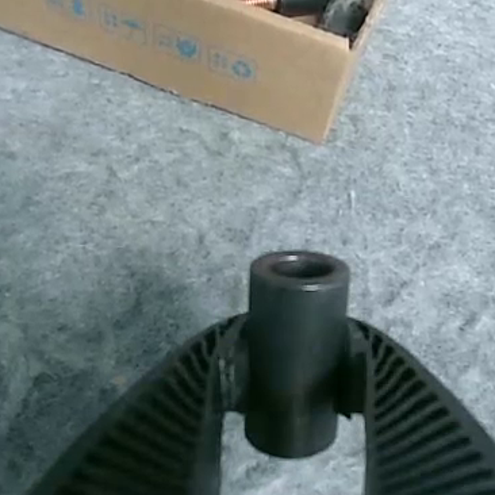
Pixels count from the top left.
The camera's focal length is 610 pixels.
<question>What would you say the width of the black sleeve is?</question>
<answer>18 mm</answer>
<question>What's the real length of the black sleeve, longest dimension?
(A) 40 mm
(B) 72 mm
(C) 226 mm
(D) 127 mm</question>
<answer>A</answer>
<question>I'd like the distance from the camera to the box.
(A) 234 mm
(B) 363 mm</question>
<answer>A</answer>
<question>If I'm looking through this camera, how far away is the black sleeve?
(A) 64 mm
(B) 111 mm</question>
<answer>B</answer>
